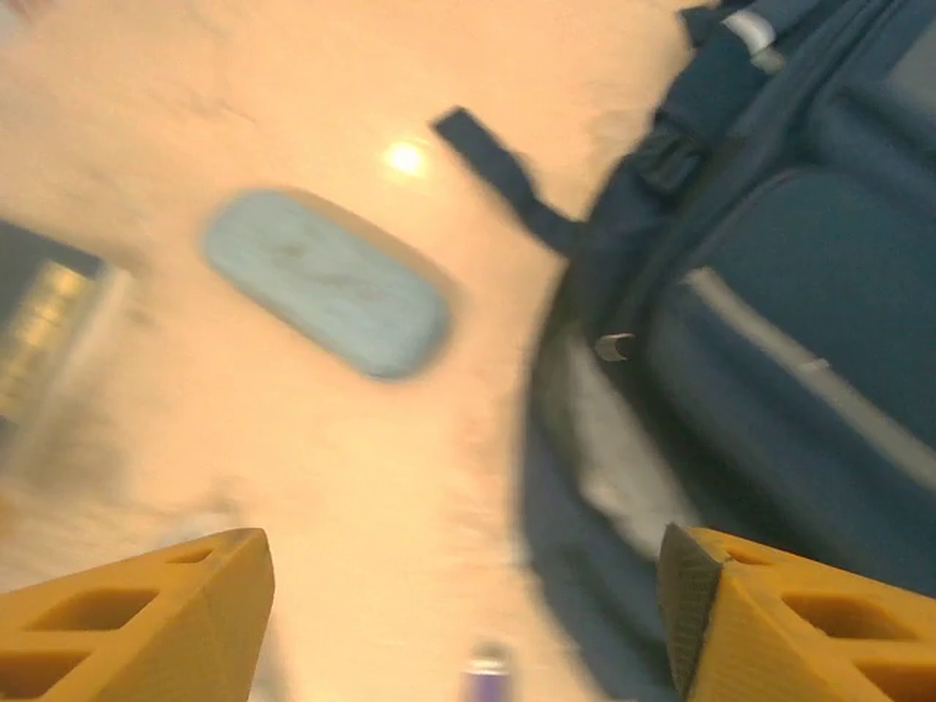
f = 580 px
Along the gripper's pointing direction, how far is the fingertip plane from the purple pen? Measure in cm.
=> approximately 10.5 centimetres
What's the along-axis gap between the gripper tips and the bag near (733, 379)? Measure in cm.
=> approximately 13.8 centimetres
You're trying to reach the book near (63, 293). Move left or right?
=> left
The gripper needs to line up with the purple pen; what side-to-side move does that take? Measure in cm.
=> right: 1.0 centimetres
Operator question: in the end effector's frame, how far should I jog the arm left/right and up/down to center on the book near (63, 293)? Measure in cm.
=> left: 26.2 centimetres, then down: 6.2 centimetres
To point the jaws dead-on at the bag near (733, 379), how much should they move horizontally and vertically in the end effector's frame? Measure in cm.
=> right: 10.8 centimetres, then down: 4.6 centimetres
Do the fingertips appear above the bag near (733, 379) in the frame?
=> no
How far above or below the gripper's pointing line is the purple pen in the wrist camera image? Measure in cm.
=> down: 18.5 centimetres
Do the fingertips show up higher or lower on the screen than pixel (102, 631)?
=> higher
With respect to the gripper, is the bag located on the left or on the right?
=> right
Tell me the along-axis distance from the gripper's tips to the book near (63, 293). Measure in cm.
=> approximately 27.2 centimetres
